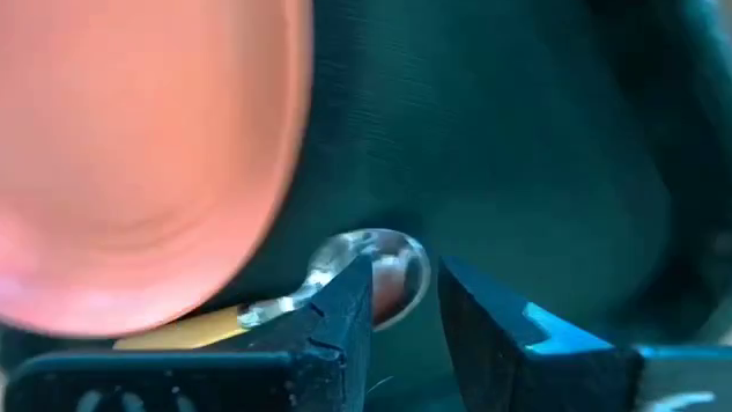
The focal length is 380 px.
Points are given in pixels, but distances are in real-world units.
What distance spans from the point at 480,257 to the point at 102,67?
0.181 meters

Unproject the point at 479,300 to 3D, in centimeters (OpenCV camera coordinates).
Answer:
(2.3, 1.9, 7.4)

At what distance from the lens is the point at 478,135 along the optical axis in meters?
0.142

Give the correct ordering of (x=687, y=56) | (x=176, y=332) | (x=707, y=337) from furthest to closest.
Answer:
(x=176, y=332)
(x=707, y=337)
(x=687, y=56)

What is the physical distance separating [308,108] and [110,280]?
123 mm

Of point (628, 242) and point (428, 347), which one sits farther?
point (428, 347)

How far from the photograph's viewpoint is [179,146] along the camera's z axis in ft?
0.537

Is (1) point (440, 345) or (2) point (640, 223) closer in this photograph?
(2) point (640, 223)

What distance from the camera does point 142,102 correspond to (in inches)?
6.39

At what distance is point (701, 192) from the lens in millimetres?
126

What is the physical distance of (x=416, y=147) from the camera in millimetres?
148

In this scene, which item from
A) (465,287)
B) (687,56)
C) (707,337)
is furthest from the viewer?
(707,337)

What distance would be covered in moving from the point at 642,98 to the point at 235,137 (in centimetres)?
14.9

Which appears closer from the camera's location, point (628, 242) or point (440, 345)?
point (628, 242)

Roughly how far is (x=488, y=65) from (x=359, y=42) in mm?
49

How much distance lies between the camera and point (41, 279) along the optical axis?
0.181 metres

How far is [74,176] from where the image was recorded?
181 mm

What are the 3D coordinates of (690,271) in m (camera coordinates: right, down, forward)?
(0.122, 0.025, 0.136)

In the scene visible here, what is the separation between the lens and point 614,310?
15.2 cm

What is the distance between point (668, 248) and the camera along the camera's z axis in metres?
0.140

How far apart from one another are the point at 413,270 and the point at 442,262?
0.055m

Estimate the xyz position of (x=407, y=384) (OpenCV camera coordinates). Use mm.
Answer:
(21, 89, 185)

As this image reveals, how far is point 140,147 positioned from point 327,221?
9.1 cm
